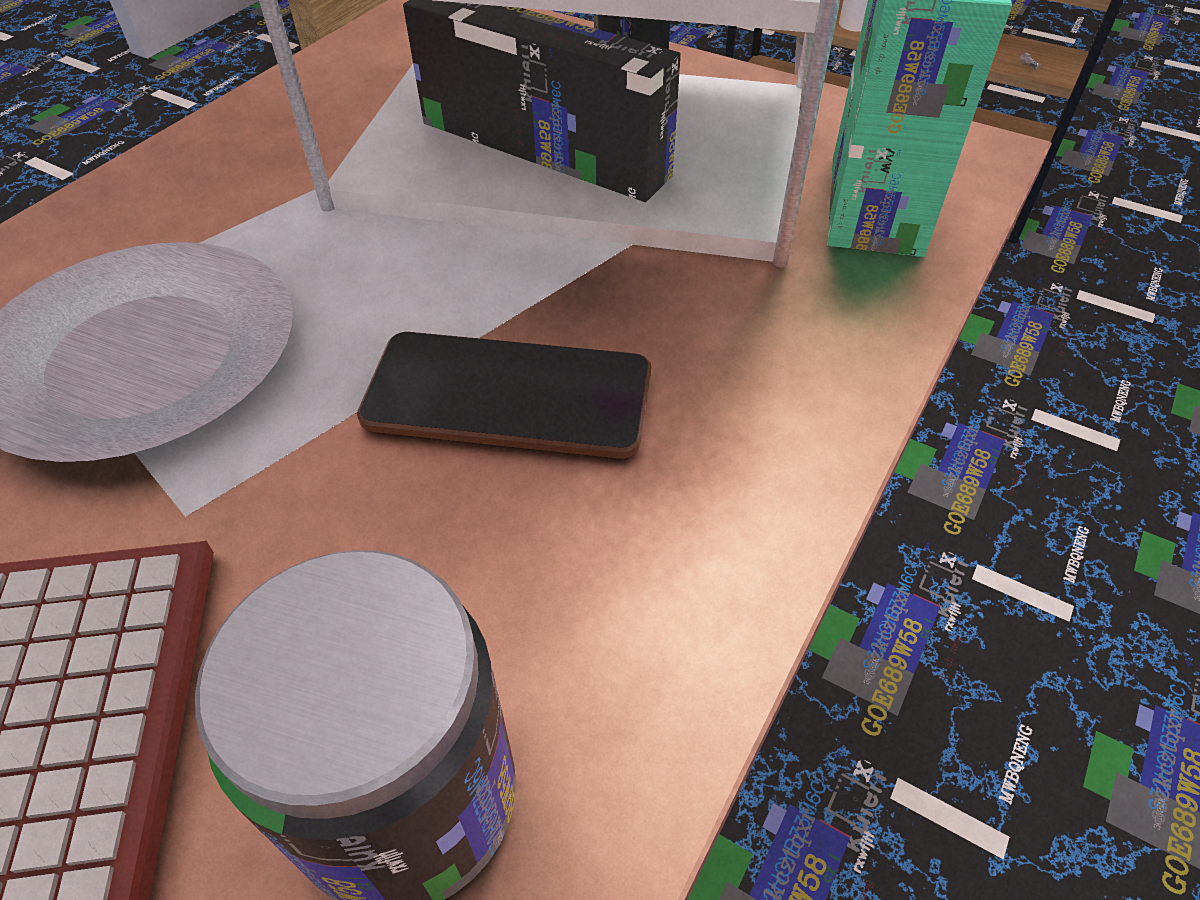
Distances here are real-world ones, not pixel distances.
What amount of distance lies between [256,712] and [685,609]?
0.665 feet

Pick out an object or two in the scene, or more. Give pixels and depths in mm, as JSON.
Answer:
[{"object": "box", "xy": [548, 91], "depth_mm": 551}, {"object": "plate", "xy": [136, 349], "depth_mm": 497}]

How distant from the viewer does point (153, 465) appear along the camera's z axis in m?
0.45

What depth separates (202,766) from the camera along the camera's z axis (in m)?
0.35

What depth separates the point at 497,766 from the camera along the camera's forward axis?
0.944ft

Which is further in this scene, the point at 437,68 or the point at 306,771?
the point at 437,68

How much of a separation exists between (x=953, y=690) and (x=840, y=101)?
0.79 metres

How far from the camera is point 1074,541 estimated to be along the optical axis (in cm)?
127.6

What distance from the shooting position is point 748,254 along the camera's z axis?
55.2 cm

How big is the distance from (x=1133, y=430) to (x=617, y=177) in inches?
48.00

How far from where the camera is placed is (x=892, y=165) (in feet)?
1.68

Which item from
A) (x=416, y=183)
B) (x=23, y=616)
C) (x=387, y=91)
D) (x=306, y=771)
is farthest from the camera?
(x=387, y=91)

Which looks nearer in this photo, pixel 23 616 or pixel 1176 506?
pixel 23 616

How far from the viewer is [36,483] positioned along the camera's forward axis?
441 millimetres

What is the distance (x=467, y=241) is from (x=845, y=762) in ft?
2.70

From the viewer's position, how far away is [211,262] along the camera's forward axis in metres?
0.54

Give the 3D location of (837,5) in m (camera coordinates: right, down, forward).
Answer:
(0.117, -0.220, 0.426)

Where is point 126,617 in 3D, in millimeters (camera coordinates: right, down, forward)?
(-206, 73, 375)
